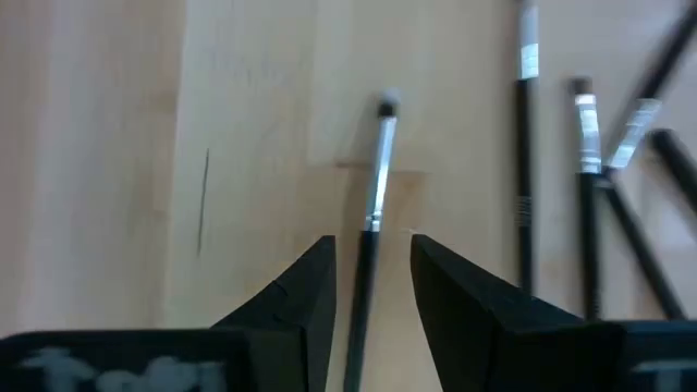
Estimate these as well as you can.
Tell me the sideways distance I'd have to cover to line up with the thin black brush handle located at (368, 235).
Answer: left 3 millimeters
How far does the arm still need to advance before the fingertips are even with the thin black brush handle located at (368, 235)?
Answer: 18 millimeters
